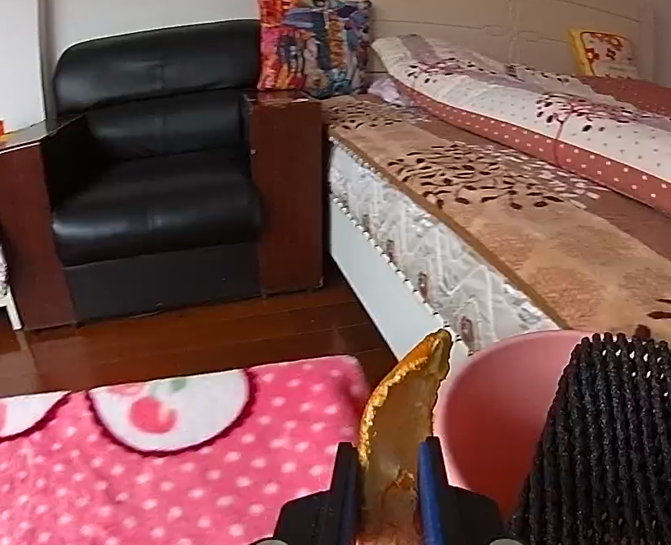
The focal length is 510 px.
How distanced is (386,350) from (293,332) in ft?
0.808

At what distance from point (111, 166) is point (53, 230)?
14.68 inches

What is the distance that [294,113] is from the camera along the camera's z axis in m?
1.226

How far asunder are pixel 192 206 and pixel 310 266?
37.1cm

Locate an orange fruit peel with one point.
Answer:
(404, 426)

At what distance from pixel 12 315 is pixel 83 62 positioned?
87.2cm

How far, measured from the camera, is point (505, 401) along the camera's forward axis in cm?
33.5

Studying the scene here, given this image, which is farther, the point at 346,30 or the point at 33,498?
the point at 346,30

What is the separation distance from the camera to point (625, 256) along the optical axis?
0.509 m

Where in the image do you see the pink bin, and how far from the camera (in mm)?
(489, 409), 325 mm

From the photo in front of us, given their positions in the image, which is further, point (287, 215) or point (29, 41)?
point (29, 41)

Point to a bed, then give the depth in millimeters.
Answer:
[633,212], 631 millimeters

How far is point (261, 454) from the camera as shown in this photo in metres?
0.289

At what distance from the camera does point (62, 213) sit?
1.173m

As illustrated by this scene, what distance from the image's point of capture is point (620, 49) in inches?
73.42

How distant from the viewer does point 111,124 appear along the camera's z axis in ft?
4.957

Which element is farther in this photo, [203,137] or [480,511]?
[203,137]

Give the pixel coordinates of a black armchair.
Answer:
(156, 171)

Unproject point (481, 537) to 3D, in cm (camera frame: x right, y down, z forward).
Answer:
(2.5, 4.7, 7.8)

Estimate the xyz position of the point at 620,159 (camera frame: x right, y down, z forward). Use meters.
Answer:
(0.420, -0.180, 0.662)

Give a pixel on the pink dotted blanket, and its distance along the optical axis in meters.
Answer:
(57, 524), 0.235 meters

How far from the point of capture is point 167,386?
0.329 m
